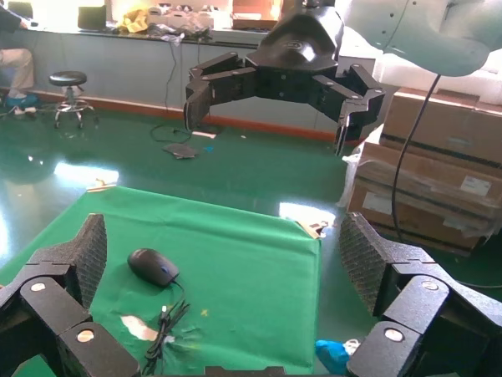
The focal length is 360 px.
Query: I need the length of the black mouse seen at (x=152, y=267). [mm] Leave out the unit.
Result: 91
